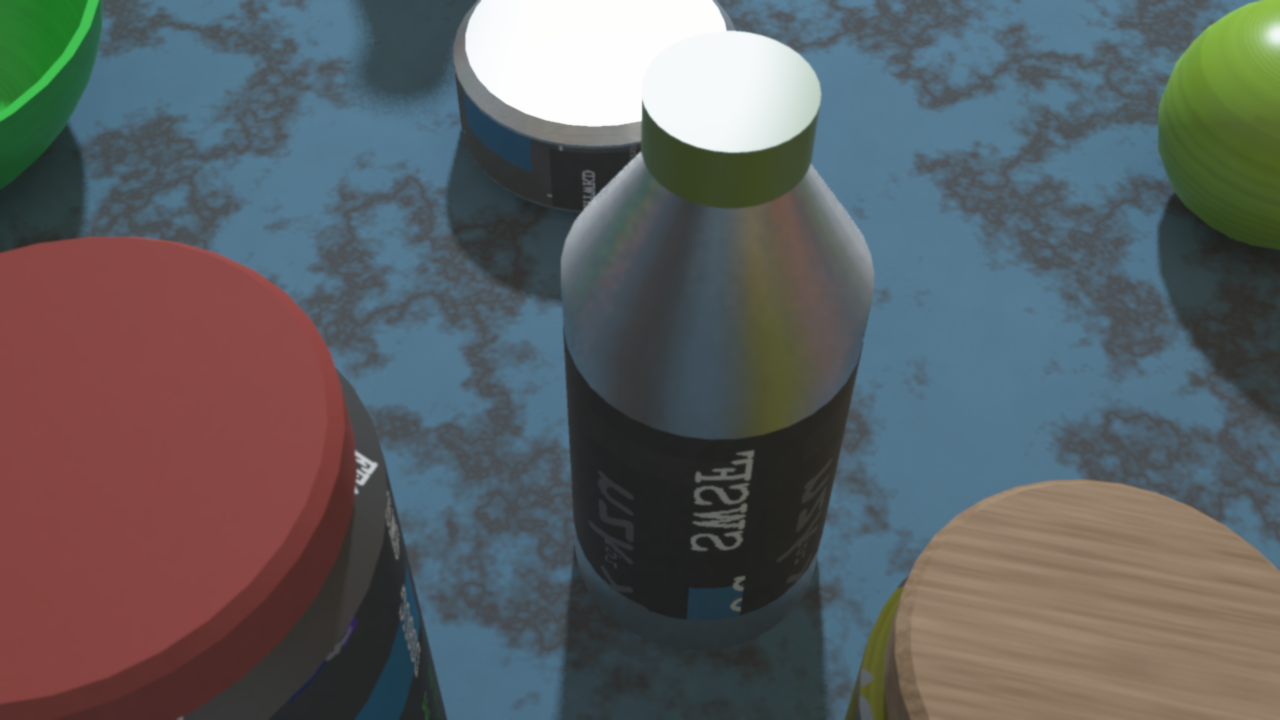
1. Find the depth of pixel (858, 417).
37.4 cm.
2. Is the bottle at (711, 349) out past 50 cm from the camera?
No.
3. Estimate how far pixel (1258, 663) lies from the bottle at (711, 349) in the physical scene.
10.0 cm.
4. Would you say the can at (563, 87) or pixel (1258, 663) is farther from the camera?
The can at (563, 87).
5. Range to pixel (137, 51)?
46.3 cm.
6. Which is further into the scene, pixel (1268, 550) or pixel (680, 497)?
Pixel (1268, 550).
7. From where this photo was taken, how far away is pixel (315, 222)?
41.6 cm.
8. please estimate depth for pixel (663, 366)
25.2 cm.
